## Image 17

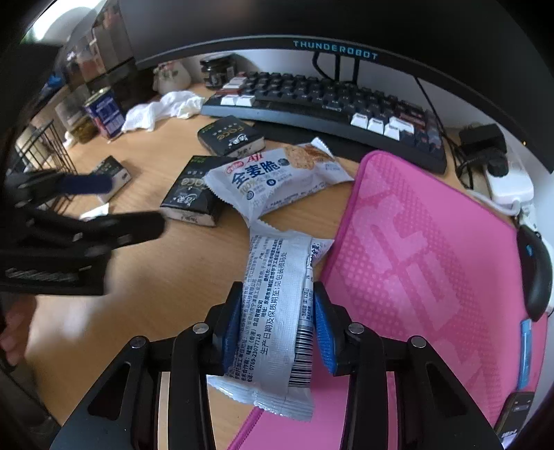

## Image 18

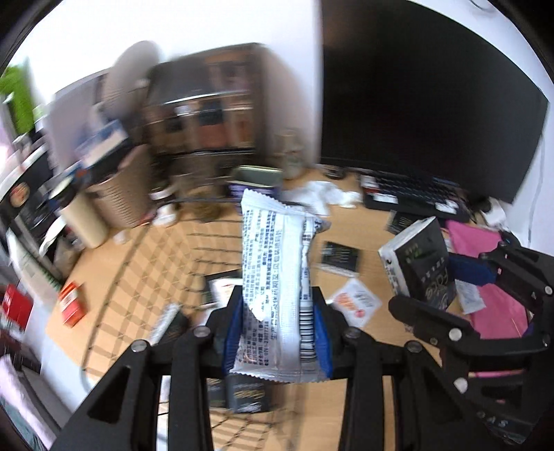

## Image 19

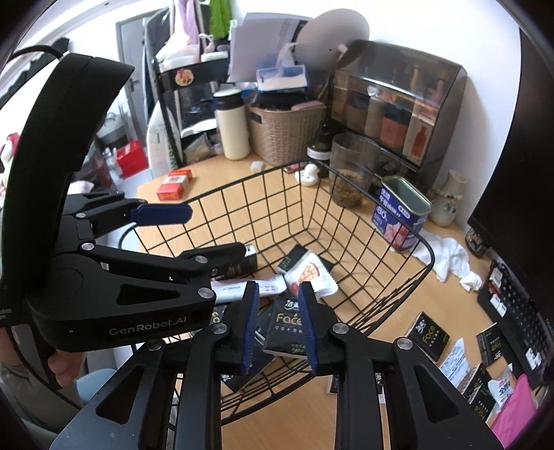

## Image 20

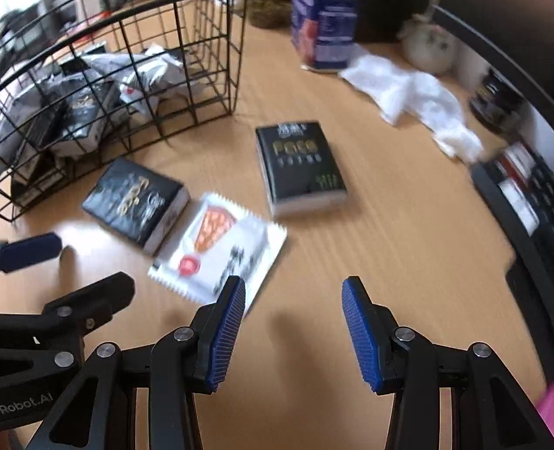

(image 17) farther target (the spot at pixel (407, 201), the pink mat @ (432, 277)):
The spot at pixel (407, 201).
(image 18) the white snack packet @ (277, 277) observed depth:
10.3 cm.
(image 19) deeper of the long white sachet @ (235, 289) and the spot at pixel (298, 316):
The long white sachet @ (235, 289).
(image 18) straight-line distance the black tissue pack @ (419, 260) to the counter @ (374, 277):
22.2 cm.
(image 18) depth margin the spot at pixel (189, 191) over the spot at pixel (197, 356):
29.0 cm.
